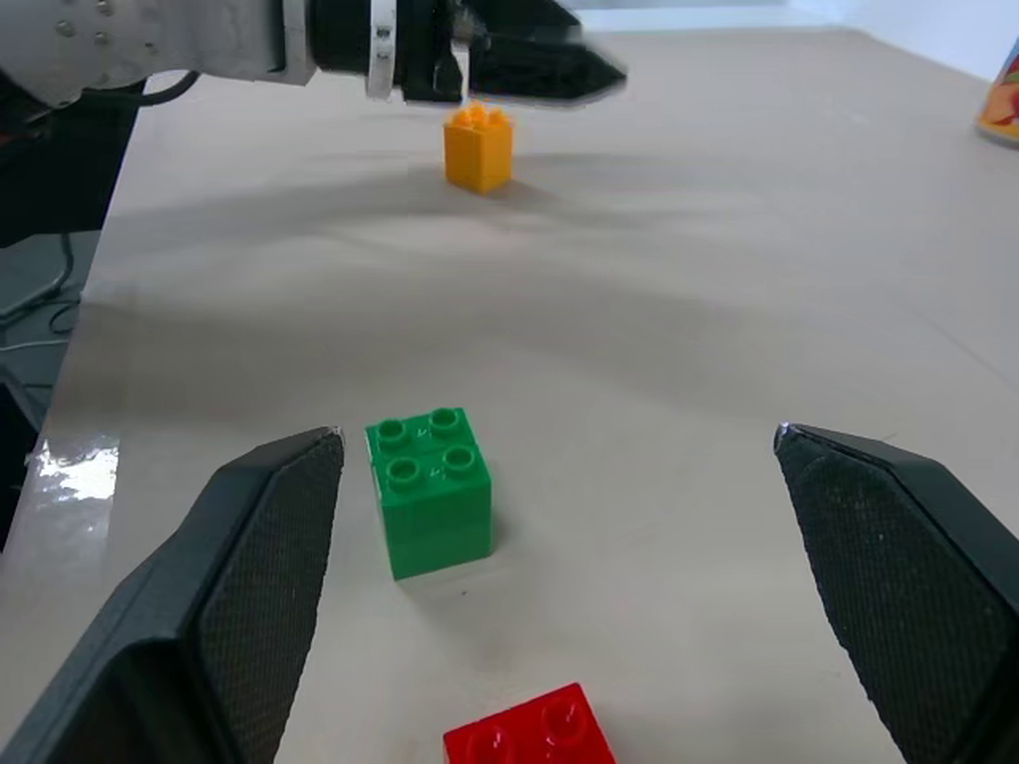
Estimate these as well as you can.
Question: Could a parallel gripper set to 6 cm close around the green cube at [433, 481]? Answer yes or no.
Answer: yes

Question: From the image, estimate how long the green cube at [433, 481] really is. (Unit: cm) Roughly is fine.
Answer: approximately 4 cm

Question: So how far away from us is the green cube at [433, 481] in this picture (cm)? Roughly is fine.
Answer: approximately 17 cm

